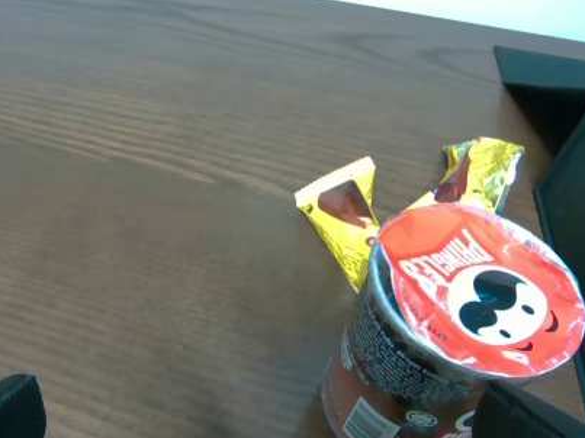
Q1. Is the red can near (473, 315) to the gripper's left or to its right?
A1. right

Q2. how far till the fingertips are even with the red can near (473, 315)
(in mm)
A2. 50 mm

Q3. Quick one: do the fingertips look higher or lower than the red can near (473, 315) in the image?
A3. lower

